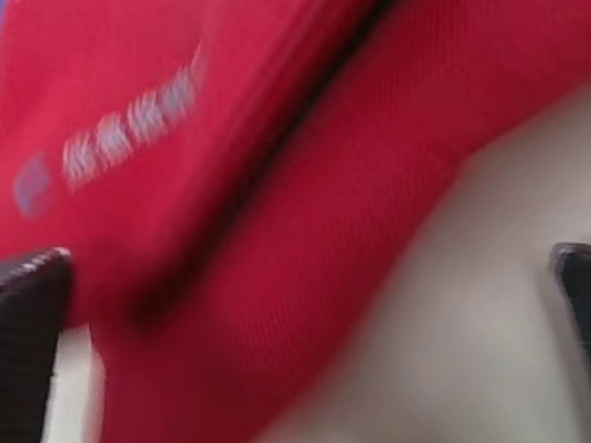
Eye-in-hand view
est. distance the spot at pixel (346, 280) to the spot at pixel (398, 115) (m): 0.02
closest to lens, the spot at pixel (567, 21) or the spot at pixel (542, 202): spot at pixel (567, 21)
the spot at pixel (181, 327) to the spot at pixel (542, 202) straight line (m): 0.05
